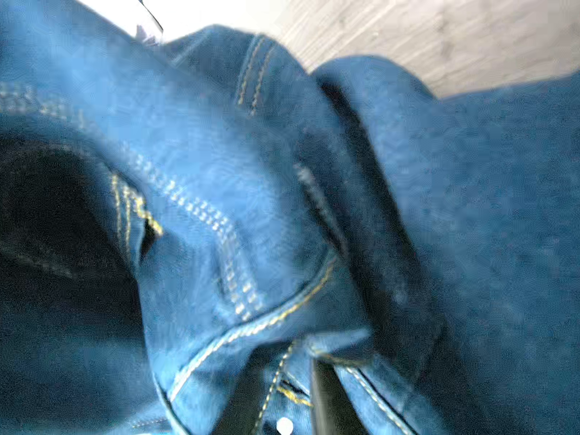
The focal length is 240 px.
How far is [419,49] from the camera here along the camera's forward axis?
0.096 meters

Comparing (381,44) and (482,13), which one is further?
(381,44)

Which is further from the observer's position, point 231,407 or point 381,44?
point 381,44

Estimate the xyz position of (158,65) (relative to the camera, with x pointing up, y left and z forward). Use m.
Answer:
(0.035, 0.033, 0.061)

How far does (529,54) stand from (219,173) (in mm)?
96

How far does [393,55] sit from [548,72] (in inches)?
2.05

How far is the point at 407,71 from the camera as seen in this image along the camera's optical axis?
0.096 m

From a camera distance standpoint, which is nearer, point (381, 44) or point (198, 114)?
point (198, 114)

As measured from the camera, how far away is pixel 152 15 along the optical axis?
397 mm

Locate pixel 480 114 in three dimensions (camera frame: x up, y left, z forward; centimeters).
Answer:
(3.0, -5.8, 7.5)

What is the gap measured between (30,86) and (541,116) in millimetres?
136

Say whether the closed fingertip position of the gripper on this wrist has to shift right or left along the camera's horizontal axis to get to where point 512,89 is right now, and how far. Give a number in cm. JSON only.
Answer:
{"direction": "right", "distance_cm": 6.7}

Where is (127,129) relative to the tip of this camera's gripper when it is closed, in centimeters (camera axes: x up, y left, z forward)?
(7.3, 4.0, -3.1)

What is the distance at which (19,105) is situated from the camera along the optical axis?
64 mm

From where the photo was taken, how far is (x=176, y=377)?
0.089m

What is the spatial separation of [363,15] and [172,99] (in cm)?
10.2

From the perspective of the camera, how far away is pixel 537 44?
0.233ft

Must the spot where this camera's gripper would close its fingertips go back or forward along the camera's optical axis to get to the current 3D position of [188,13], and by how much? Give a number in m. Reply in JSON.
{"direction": "forward", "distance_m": 0.202}

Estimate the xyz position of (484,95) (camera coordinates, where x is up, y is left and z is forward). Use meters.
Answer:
(0.036, -0.061, 0.077)

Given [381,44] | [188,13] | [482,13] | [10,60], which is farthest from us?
[188,13]

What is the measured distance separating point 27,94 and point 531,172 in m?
0.133

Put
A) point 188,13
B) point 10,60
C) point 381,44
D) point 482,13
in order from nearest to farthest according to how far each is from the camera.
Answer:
point 10,60 < point 482,13 < point 381,44 < point 188,13

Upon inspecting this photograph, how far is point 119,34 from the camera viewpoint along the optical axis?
60 millimetres

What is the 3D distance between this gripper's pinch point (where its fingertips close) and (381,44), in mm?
130

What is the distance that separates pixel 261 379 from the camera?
0.258 ft

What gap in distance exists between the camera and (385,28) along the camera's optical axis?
10.6 centimetres

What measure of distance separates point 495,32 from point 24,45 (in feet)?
0.430
